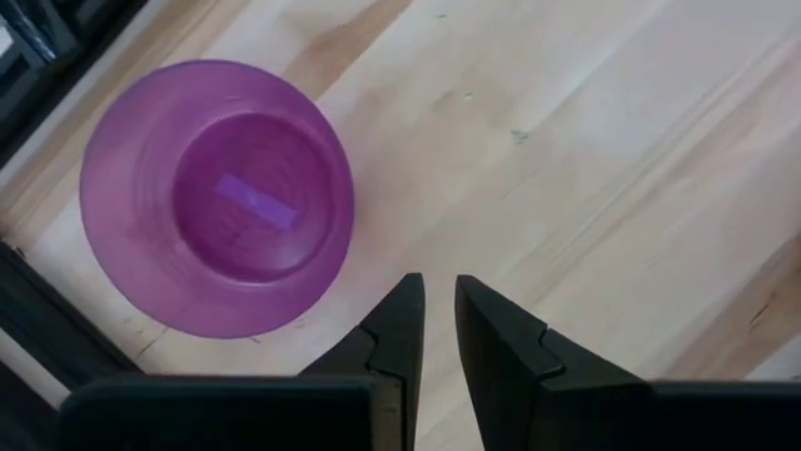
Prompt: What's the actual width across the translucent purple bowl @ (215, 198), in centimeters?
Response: 15.5

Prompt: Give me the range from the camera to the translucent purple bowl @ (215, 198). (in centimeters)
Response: 22.8

